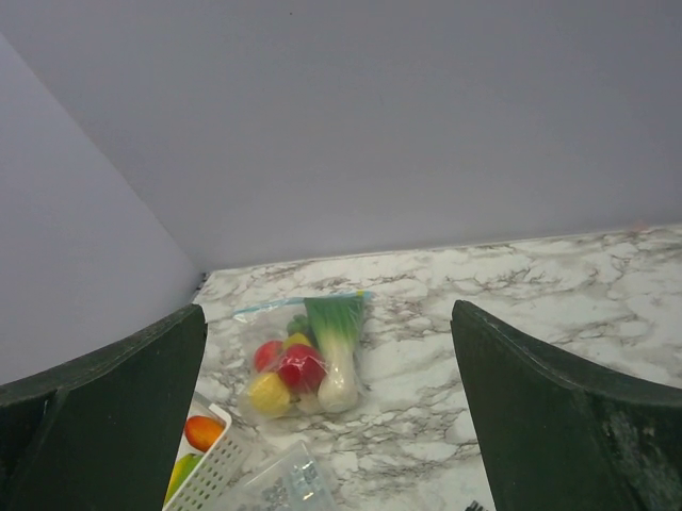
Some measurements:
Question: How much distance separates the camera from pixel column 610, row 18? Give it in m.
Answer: The camera is 0.530m from pixel column 610, row 18.

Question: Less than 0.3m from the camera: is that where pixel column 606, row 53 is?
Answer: No.

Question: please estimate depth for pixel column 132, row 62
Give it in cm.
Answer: It's about 76.5cm away.

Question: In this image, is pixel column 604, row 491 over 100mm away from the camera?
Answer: No.

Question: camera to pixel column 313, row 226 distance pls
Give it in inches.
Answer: Looks like 36.9in.

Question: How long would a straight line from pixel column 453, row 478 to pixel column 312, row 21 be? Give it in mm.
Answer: 675mm or so.

